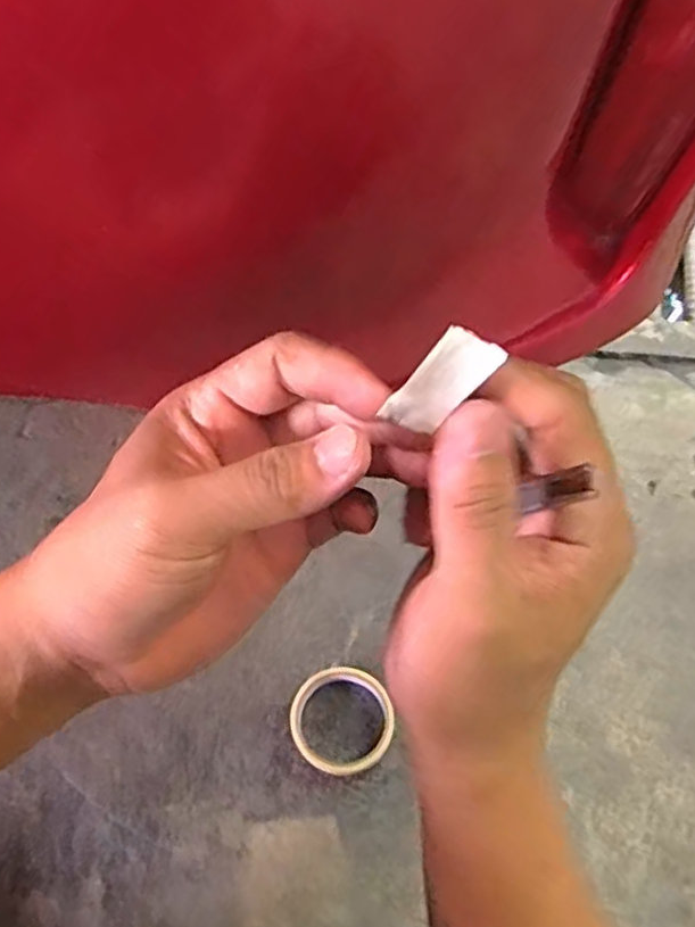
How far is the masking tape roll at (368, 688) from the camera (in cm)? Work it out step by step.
Edges: (341, 665), (341, 778)
Actual size ~ 10.1 cm
Size in pixels = 778 - 665 = 113 px
Focal length ~ 770 px
Depth = focal length * actual size / size in pixels = 770 * 10.1 / 113 = 68.8 cm
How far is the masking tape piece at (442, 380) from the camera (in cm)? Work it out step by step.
Edges: (481, 338), (402, 428)
Actual size ~ 3.5 cm
Size in pixels = sqrt((481 - 402)**2 + (428 - 338)**2) = 120 px
Depth = focal length * actual size / size in pixels = 770 * 3.5 / 120 = 22.5 cm
